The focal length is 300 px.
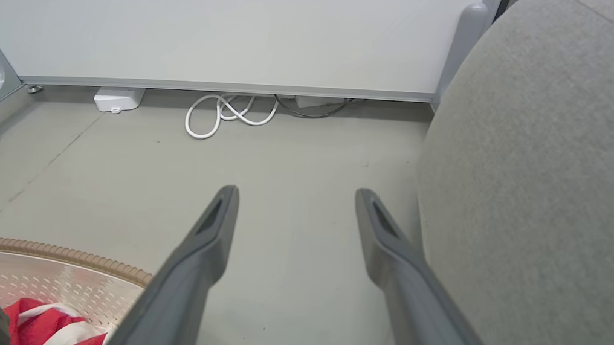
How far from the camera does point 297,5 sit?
1.651ft

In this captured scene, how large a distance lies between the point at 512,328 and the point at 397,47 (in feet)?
1.634

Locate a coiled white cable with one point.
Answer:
(229,113)

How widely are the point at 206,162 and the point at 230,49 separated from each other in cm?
22.2

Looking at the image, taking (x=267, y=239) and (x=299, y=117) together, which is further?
(x=299, y=117)

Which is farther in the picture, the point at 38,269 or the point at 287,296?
the point at 287,296

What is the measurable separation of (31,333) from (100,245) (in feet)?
0.553

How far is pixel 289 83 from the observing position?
604 millimetres

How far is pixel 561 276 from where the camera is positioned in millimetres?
124

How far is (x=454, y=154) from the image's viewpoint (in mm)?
258

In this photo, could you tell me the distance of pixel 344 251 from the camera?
43.3 cm

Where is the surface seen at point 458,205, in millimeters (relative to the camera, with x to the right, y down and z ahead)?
(118, 26, 233)

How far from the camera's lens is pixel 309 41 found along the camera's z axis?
54.3 cm

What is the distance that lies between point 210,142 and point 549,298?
57.9cm

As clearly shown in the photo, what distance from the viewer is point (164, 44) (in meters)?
0.569

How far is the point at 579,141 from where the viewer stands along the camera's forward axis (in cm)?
13.6

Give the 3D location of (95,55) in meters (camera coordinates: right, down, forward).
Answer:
(-0.440, -0.244, 0.598)

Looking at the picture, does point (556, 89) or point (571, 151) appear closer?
point (571, 151)
